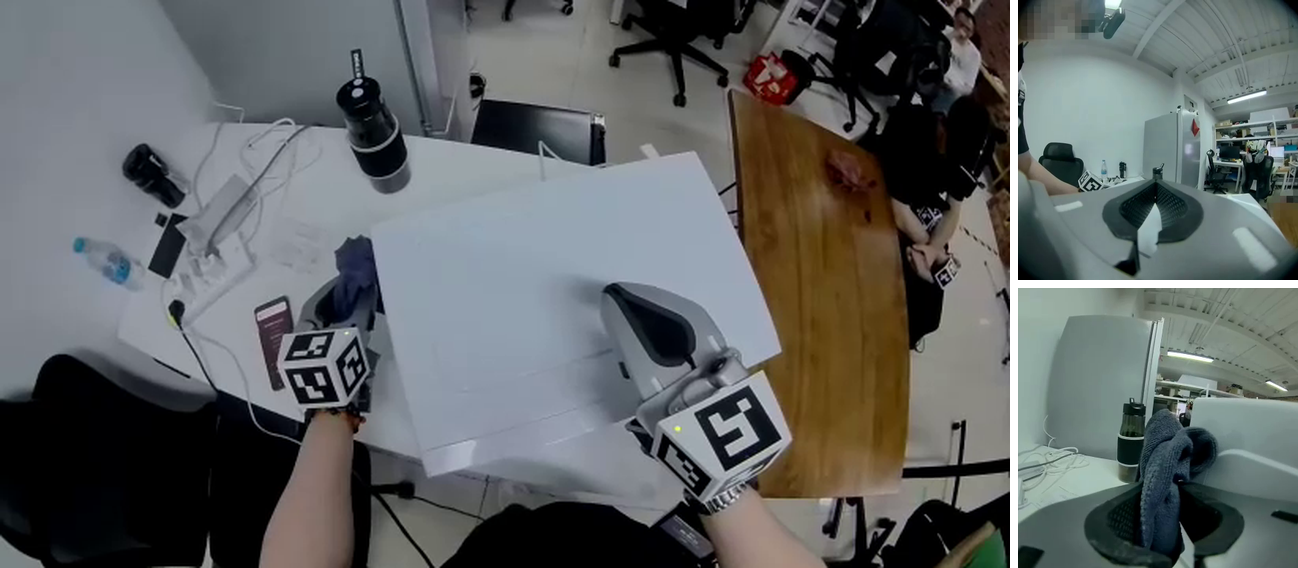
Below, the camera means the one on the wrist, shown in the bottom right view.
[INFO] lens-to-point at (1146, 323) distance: 46.4 centimetres
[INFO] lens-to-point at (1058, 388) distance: 44.2 centimetres
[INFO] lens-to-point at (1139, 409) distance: 32.0 centimetres
